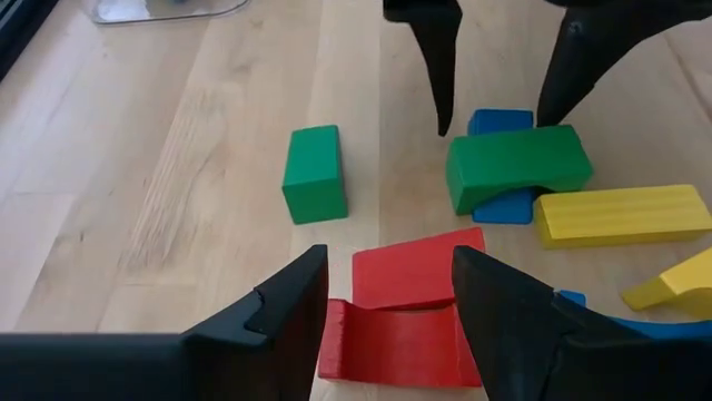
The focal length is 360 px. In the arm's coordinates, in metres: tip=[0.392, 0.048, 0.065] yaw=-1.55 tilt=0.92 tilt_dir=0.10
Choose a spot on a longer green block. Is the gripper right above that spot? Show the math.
Longer green block: at (503, 162)
Spot straight below the gripper: (394, 317)
Gap right in the image ≈ 0.054 m
Gap up in the image ≈ 0.066 m
Image right, in the arm's axes = (cos(yaw), sin(yaw)) = (cos(-1.55), sin(-1.55)) = (0.021, -1.000)
Image up, in the arm's axes = (-sin(yaw), cos(yaw)) = (1.000, 0.021)
Move = gap right × image right + gap up × image up = 0.054 × (0.021, -1.000) + 0.066 × (1.000, 0.021) = (0.067, -0.053) m
New position = tip + move = (0.392, 0.048) + (0.067, -0.053) = (0.459, -0.005) m
Distance to move = √(0.067² + (-0.053)²) = 0.085 m
Lined up (within 0.02 m)? 0.085 ≥ 0.02, so no
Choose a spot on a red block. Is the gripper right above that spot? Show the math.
Red block: at (402, 271)
Spot straight below the gripper: (394, 317)
Gap right in the image ≈ 0.004 m
Gap up in the image ≈ 0.021 m
Image right, in the arm's axes = (cos(yaw), sin(yaw)) = (cos(-1.55), sin(-1.55)) = (0.021, -1.000)
Image up, in the arm's axes = (-sin(yaw), cos(yaw)) = (1.000, 0.021)
Move = gap right × image right + gap up × image up = 0.004 × (0.021, -1.000) + 0.021 × (1.000, 0.021) = (0.021, -0.004) m
New position = tip + move = (0.392, 0.048) + (0.021, -0.004) = (0.413, 0.044) m
Distance to move = √(0.021² + (-0.004)²) = 0.021 m
Lined up (within 0.02 m)? 0.021 ≥ 0.02, so no
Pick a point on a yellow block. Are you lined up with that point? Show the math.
Yellow block: at (606, 217)
Spot straight below the gripper: (394, 317)
Gap right in the image ≈ 0.101 m
Gap up in the image ≈ 0.042 m
Image right, in the arm's axes = (cos(yaw), sin(yaw)) = (cos(-1.55), sin(-1.55)) = (0.021, -1.000)
Image up, in the arm's axes = (-sin(yaw), cos(yaw)) = (1.000, 0.021)
Move = gap right × image right + gap up × image up = 0.101 × (0.021, -1.000) + 0.042 × (1.000, 0.021) = (0.044, -0.100) m
New position = tip + move = (0.392, 0.048) + (0.044, -0.100) = (0.436, -0.052) m
Distance to move = √(0.044² + (-0.100)²) = 0.109 m
Lined up (within 0.02 m)? 0.109 ≥ 0.02, so no
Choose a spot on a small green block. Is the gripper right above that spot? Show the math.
Small green block: at (313, 184)
Spot straight below the gripper: (394, 317)
Gap right in the image ≈ -0.038 m
Gap up in the image ≈ 0.062 m
Image right, in the arm's axes = (cos(yaw), sin(yaw)) = (cos(-1.55), sin(-1.55)) = (0.021, -1.000)
Image up, in the arm's axes = (-sin(yaw), cos(yaw)) = (1.000, 0.021)
Move = gap right × image right + gap up × image up = -0.038 × (0.021, -1.000) + 0.062 × (1.000, 0.021) = (0.061, 0.039) m
New position = tip + move = (0.392, 0.048) + (0.061, 0.039) = (0.453, 0.087) m
Distance to move = √(0.061² + 0.039²) = 0.072 m
Lined up (within 0.02 m)? 0.072 ≥ 0.02, so no
